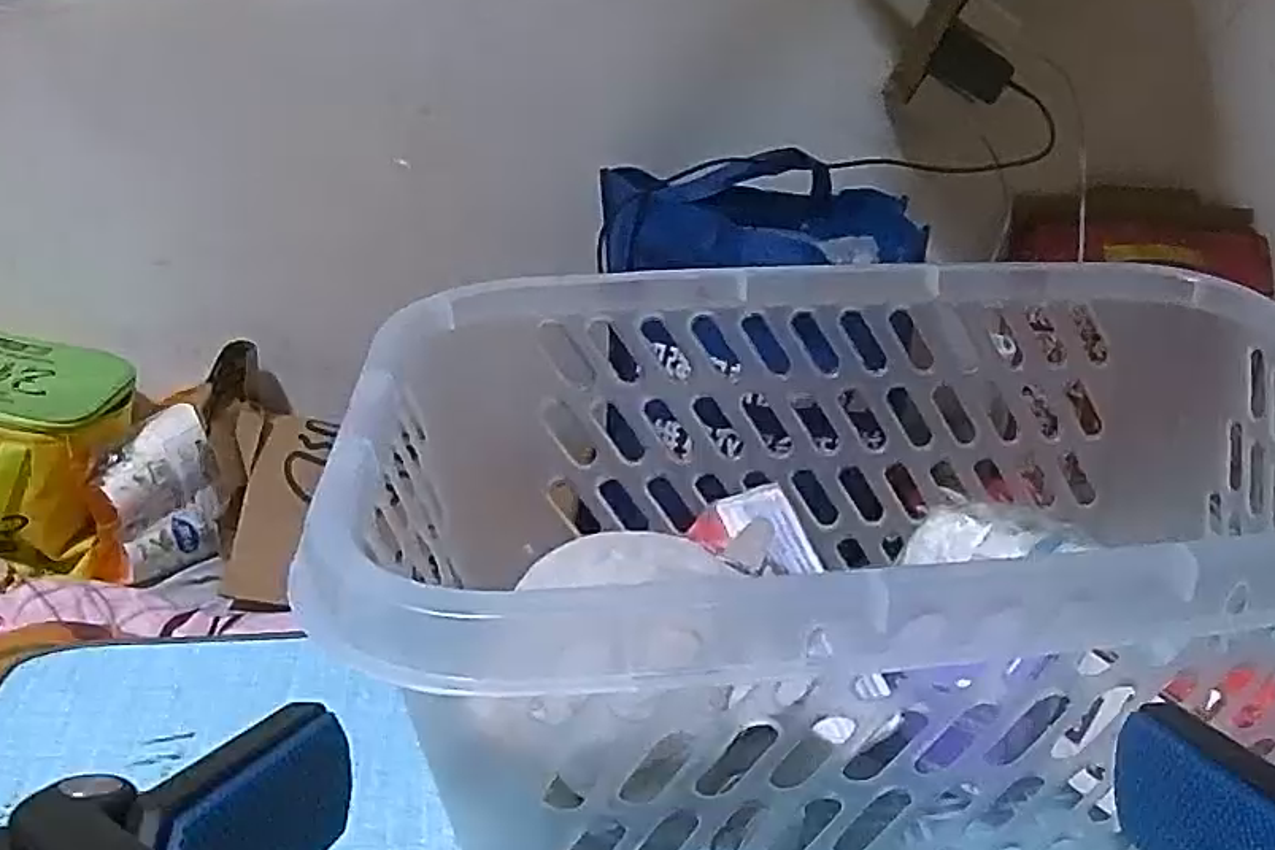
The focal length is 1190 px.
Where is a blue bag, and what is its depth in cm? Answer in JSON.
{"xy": [699, 216], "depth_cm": 92.7}
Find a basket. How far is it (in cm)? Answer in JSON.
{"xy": [858, 755], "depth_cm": 24.4}
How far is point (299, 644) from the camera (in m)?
0.405
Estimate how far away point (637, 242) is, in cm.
94.5
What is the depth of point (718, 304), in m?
0.377
